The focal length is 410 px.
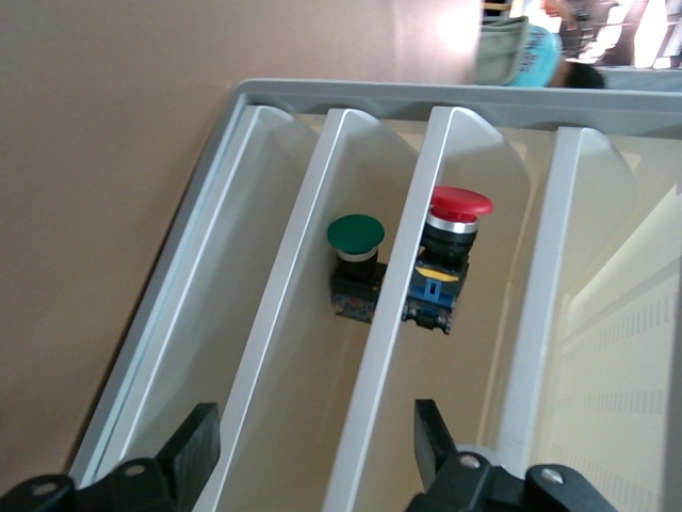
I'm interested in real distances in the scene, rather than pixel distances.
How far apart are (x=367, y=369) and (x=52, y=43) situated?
203mm

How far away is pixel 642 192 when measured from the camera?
0.819 ft

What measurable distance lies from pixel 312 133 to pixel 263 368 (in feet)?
0.549

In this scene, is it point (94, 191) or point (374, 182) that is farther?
point (374, 182)

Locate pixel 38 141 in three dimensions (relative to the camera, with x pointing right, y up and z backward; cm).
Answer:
(-13.7, 5.4, -18.4)

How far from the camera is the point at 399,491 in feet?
0.740

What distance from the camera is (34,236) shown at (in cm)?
19.0

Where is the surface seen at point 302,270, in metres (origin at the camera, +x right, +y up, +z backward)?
(-0.025, -0.006, -0.245)

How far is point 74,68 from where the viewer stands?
0.626ft

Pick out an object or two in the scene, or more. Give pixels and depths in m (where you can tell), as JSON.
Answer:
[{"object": "green-capped button", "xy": [355, 261], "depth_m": 0.278}, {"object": "drawer", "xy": [501, 320]}]

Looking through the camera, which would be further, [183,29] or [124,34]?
[183,29]

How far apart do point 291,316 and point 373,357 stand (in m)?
0.067

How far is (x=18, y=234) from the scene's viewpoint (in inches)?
7.23

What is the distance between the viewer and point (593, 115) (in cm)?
21.6

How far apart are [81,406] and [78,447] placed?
2.6 centimetres

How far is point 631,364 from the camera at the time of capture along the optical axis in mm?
254

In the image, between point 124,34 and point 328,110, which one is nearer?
point 124,34

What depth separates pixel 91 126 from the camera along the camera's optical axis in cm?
20.4
